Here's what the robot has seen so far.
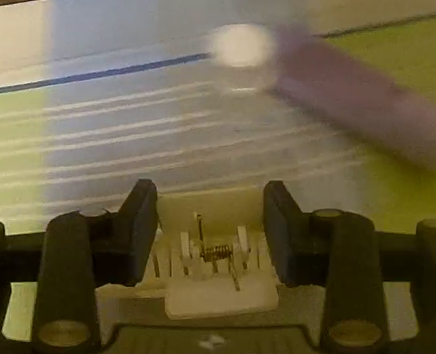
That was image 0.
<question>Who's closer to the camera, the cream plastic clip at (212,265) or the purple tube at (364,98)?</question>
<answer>The cream plastic clip.</answer>
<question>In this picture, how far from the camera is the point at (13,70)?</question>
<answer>25.4cm.</answer>
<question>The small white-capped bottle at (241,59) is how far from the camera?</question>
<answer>19.8cm.</answer>
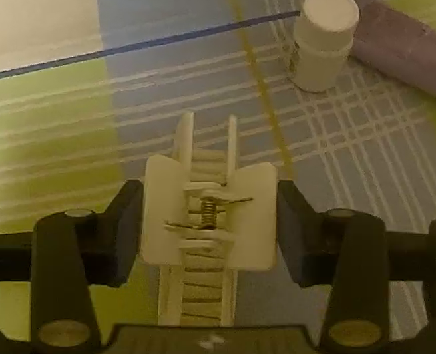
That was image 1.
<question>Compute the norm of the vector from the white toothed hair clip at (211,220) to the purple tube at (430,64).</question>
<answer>13.9cm.</answer>
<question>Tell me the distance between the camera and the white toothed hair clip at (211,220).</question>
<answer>14.7cm.</answer>
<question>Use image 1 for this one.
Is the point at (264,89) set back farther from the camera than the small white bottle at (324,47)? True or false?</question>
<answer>True.</answer>
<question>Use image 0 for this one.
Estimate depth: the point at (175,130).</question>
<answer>23.7cm.</answer>
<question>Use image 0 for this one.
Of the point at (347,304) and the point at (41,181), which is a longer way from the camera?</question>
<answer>The point at (41,181).</answer>
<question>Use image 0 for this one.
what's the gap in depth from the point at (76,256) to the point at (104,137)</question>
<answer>14.9cm.</answer>
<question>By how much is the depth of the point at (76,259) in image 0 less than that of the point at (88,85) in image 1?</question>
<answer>14.3cm.</answer>
